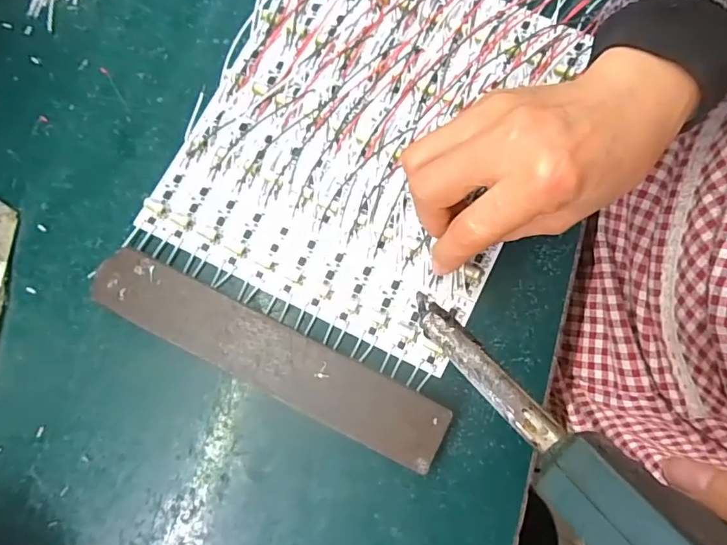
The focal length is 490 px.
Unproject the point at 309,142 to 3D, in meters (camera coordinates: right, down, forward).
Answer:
(-0.032, -0.077, 0.295)

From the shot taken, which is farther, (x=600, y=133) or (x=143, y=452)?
(x=143, y=452)

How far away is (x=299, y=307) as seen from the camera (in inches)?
10.92

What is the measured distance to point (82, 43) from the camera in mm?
327

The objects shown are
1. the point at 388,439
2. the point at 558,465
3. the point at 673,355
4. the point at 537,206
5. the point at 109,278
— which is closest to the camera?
the point at 558,465

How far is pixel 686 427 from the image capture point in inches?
12.47

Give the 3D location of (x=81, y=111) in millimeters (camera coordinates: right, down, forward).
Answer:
(-174, -100, 317)

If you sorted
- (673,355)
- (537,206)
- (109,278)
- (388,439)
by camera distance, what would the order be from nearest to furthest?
1. (537,206)
2. (388,439)
3. (109,278)
4. (673,355)

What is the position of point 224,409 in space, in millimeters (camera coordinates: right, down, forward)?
(-74, 74, 270)

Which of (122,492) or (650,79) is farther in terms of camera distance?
(122,492)

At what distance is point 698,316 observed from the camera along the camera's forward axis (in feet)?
0.93

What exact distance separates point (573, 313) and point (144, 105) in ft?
1.06

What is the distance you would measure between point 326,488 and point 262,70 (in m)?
0.25

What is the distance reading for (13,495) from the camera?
0.27 metres

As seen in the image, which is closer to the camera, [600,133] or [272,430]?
[600,133]

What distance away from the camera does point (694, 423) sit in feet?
1.05

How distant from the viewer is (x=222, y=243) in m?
0.29

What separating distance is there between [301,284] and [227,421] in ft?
0.27

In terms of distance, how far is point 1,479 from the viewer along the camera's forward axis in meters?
0.27

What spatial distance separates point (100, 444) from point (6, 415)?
0.172 feet

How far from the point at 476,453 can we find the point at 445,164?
152mm

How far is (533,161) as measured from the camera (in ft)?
0.63

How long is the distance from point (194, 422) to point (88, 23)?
0.27 m
